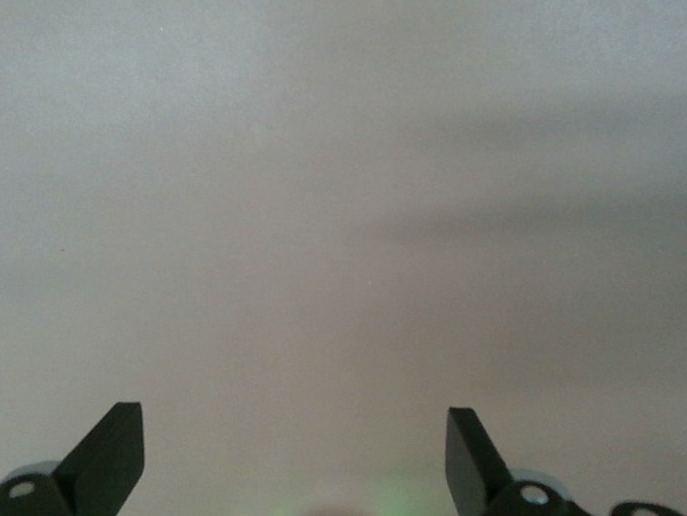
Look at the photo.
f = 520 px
The distance between the lens and pixel (x=63, y=102) is twenty-one inches.
Pixel (x=334, y=375) sits twenty-five inches from the camera.
Pixel (x=635, y=138) is at a depth of twenty-two inches.
The distance of pixel (x=63, y=102) from pixel (x=622, y=135) is about twenty-three inches.
